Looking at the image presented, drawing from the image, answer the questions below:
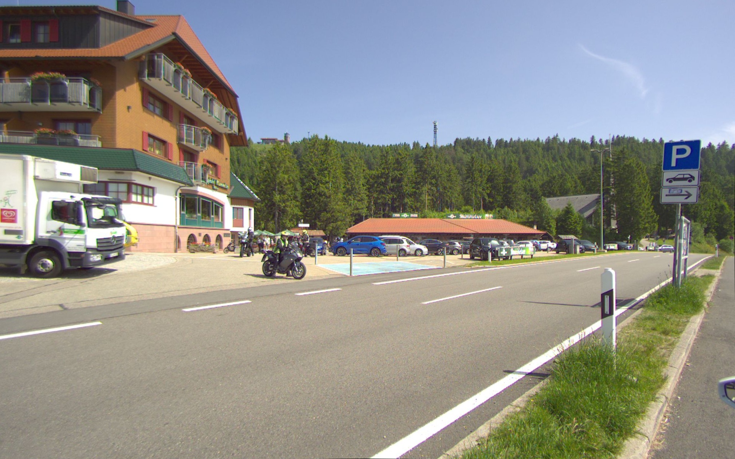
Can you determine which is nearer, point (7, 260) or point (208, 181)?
point (7, 260)

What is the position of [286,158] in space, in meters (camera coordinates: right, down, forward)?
(-16.87, -14.22, 75.53)

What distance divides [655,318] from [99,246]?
15.1 m

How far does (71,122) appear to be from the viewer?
23374 mm

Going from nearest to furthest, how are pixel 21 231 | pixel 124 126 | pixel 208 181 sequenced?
pixel 21 231 < pixel 124 126 < pixel 208 181

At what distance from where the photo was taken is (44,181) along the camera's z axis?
1233 centimetres

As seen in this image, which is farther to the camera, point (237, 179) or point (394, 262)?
point (237, 179)

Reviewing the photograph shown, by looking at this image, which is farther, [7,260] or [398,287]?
[7,260]

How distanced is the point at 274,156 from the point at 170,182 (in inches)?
1639

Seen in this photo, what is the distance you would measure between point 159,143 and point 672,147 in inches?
1221

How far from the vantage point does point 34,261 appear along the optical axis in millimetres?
11724

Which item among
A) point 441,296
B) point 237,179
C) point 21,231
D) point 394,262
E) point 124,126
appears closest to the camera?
point 441,296

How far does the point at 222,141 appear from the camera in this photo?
3991 cm

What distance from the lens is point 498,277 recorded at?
12998mm

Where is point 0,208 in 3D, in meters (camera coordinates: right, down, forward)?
(-11.19, -0.70, 11.40)

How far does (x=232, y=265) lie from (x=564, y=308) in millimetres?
12826

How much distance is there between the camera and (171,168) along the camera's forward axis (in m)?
26.5

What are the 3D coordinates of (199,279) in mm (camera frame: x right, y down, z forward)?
(-5442, 1452, 12018)

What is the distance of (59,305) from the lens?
27.0 feet

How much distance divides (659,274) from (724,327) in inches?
351

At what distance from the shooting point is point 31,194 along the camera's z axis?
1177 cm

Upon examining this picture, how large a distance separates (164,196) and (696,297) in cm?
2866

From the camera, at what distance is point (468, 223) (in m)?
75.9
